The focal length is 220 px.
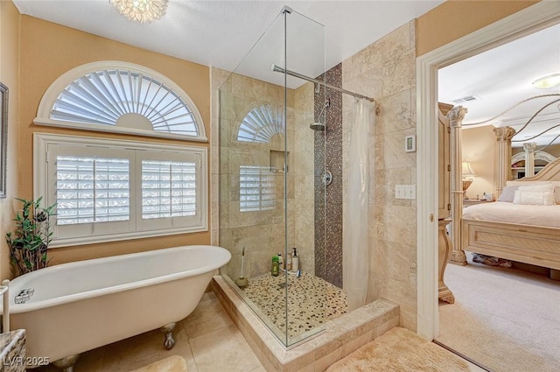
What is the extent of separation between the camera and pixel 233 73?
250cm

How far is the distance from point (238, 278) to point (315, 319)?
931mm

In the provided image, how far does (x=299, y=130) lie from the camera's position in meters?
2.09

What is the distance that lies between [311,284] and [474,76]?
3.27m

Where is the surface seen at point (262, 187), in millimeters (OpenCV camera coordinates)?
(-183, 19, 2342)

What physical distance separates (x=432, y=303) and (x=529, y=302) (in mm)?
1496

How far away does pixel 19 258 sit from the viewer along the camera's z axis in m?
1.65

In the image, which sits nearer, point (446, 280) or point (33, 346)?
point (33, 346)

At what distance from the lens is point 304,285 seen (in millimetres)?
2113

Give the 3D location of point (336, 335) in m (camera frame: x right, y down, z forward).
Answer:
(0.38, 1.00, 1.46)

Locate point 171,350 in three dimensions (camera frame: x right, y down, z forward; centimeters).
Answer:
(-79, 120, 159)

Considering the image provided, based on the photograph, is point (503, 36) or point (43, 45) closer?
point (503, 36)

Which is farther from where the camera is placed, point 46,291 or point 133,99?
point 133,99

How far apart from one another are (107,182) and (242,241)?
1397 mm

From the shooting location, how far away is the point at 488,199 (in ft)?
15.6

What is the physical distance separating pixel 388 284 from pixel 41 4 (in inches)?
140

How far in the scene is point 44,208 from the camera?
1796 mm

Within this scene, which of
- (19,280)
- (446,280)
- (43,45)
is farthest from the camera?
(446,280)

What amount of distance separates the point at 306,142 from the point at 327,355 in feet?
5.49

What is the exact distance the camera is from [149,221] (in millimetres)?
2199

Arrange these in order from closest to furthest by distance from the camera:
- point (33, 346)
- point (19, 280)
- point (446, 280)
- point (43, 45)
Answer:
point (33, 346), point (19, 280), point (43, 45), point (446, 280)

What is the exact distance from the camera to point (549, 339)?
5.47 feet

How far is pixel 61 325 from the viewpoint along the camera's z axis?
1.25 meters
